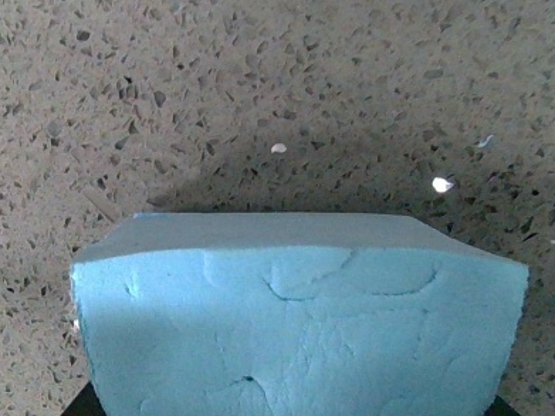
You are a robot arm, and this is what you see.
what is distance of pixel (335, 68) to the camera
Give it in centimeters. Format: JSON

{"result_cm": 12.4}

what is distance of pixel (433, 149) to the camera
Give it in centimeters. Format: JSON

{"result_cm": 12.5}

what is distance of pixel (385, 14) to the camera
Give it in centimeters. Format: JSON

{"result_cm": 12.3}

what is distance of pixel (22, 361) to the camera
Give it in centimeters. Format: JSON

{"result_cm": 13.0}

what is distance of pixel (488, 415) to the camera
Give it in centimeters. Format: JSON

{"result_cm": 8.1}

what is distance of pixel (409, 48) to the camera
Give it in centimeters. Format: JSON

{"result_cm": 12.4}

